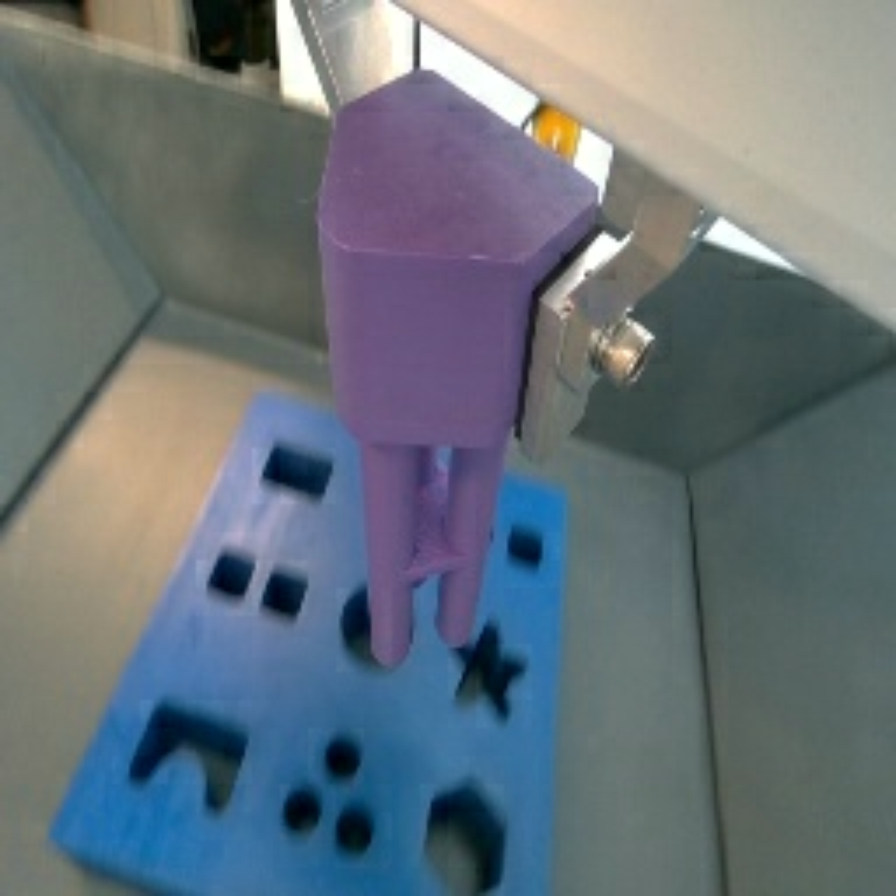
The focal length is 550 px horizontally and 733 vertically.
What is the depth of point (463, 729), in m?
0.294
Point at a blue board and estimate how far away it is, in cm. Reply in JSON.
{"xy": [253, 740], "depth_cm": 27.6}
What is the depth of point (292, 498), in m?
0.351
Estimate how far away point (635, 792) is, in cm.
33.8
